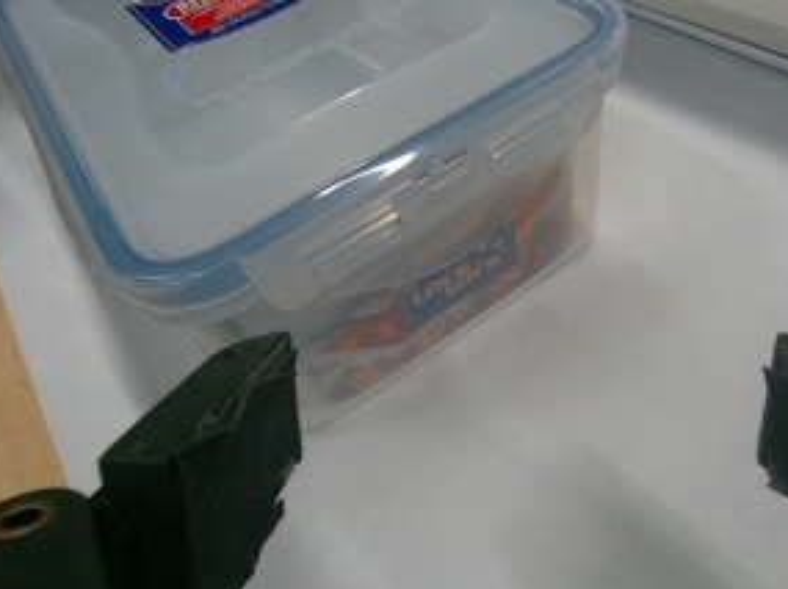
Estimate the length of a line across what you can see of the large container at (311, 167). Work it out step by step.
Physical size ≈ 13.8 cm
Edges: (62, 214), (595, 214)
Size in the image = 595 - 62 = 533 px
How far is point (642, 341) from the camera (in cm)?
16.5
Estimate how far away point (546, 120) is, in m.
0.130
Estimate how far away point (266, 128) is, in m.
0.126
